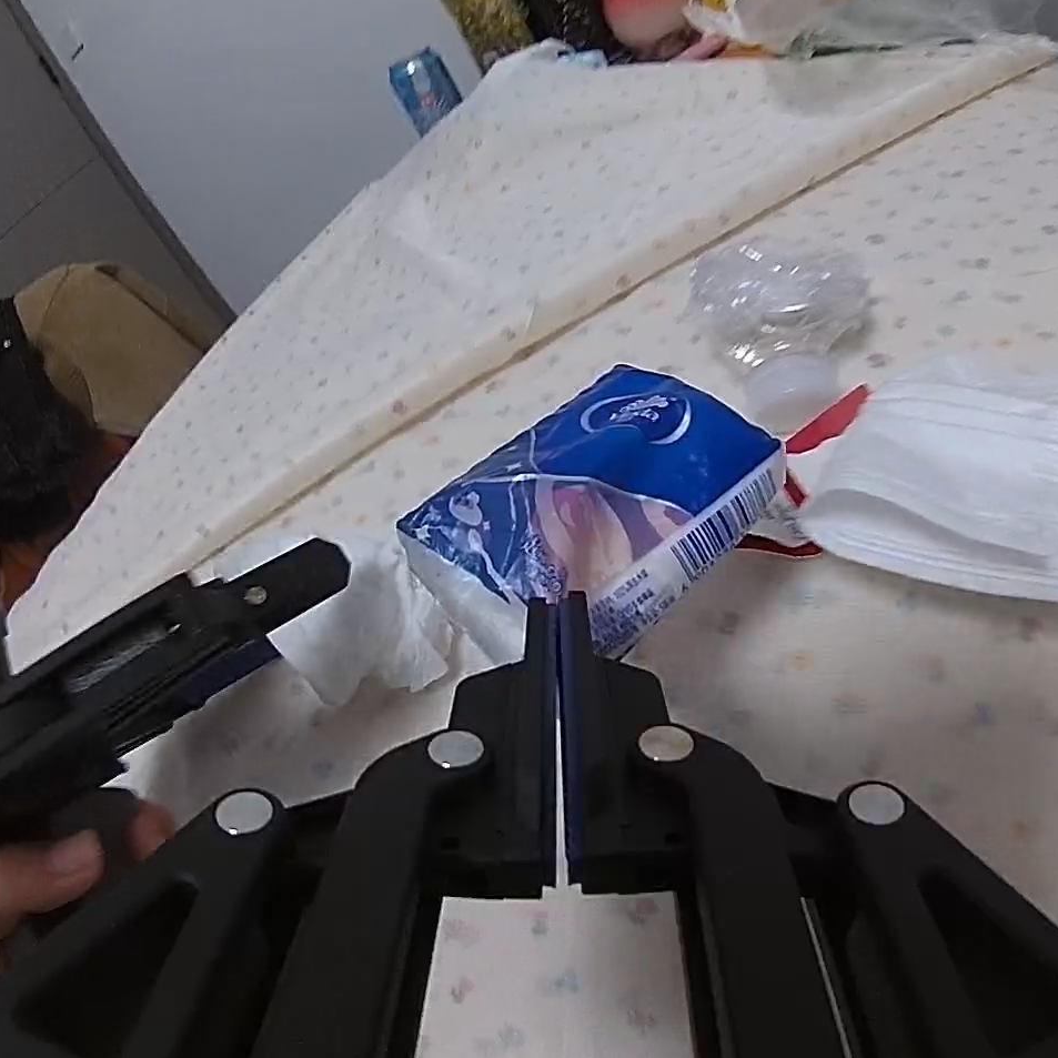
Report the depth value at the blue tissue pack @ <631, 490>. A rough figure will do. 143 mm
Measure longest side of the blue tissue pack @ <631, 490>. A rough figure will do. 79 mm
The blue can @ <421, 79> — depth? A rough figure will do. 677 mm
